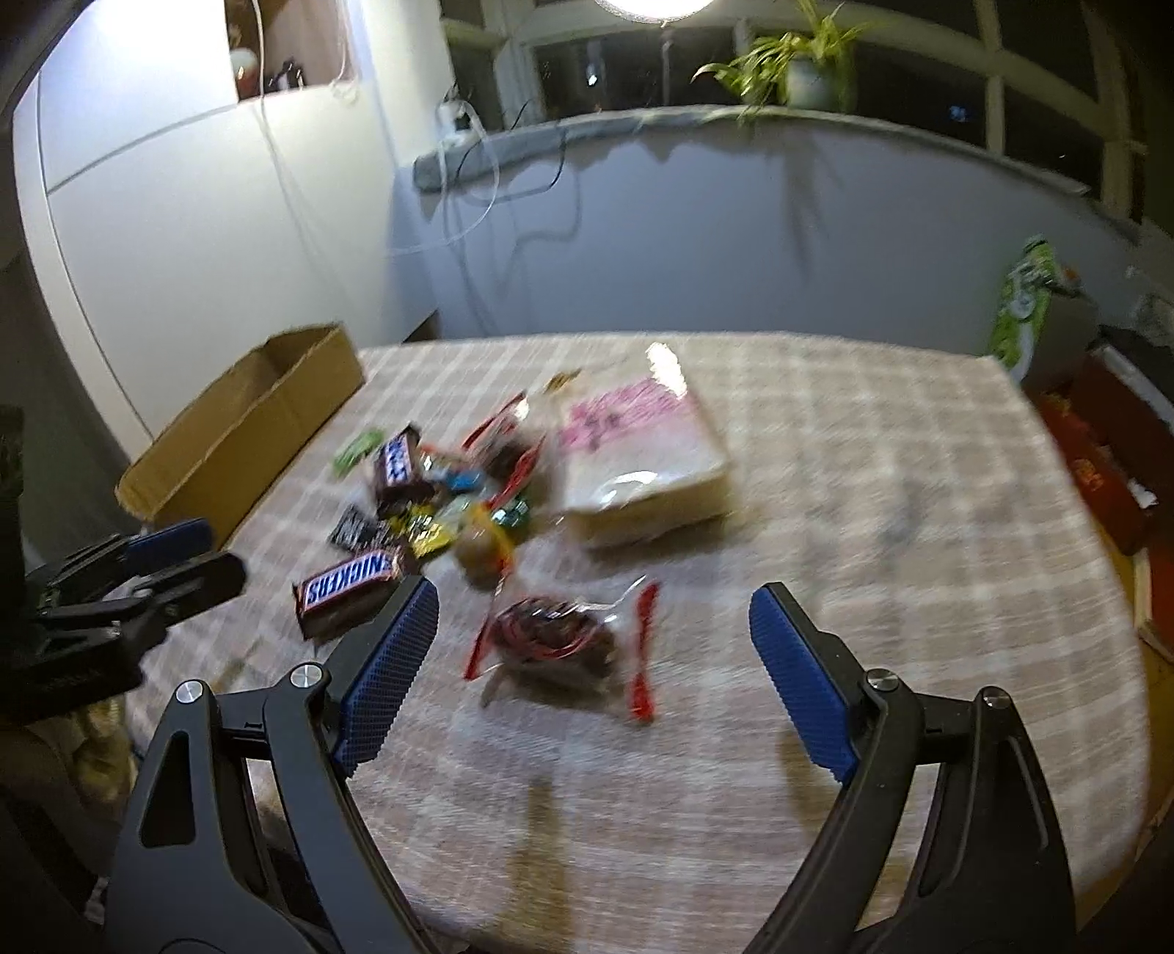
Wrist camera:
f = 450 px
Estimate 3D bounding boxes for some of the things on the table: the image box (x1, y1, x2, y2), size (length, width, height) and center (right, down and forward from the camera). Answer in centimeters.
- red clear candy packet: [464, 569, 660, 722]; [8.1, 5.9, 3.4]; [-1.0, 5.8, 17.6] cm
- square plastic-wrapped package: [552, 343, 730, 547]; [9.7, 7.8, 4.5]; [2.3, -1.5, 23.5] cm

